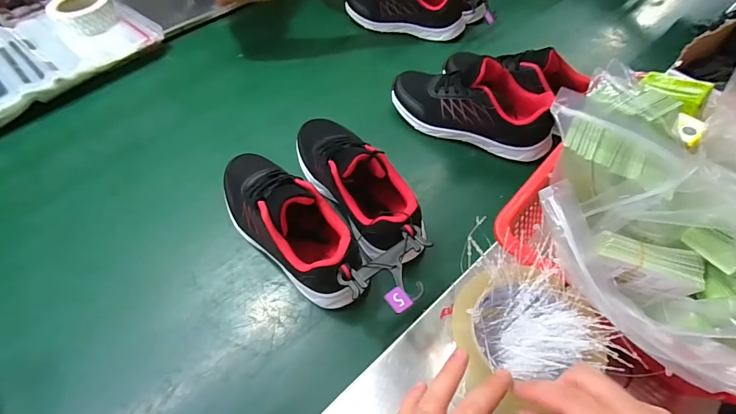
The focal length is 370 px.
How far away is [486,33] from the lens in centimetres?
75.9

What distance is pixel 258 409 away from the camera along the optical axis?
38.8 cm

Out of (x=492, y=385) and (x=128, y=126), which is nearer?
(x=492, y=385)

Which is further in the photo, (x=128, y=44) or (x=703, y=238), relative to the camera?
(x=128, y=44)

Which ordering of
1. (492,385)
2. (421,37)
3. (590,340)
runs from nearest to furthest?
(492,385) < (590,340) < (421,37)

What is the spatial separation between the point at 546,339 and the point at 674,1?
0.94m

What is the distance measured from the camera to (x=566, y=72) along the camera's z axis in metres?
0.55

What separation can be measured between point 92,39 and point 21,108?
19.1 centimetres

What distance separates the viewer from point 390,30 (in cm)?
74.8

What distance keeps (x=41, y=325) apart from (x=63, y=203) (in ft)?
0.53

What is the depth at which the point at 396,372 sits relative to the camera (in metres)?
0.37

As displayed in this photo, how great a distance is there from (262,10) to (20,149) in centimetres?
51.1

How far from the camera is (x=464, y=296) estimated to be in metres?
0.30

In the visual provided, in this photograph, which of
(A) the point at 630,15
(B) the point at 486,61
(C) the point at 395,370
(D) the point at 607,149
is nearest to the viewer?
(D) the point at 607,149

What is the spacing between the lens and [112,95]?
0.69 metres

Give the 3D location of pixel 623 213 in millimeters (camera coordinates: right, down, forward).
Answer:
(206, 5, 301)

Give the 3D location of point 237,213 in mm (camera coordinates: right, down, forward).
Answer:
(-168, 8, 478)

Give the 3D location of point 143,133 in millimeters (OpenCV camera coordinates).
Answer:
(-381, -125, 635)

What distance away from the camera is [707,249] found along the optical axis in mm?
298

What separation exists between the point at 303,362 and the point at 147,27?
29.00 inches

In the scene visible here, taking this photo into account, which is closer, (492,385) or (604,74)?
(492,385)

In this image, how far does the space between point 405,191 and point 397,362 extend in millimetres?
189

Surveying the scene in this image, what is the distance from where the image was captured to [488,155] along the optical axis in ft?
1.83
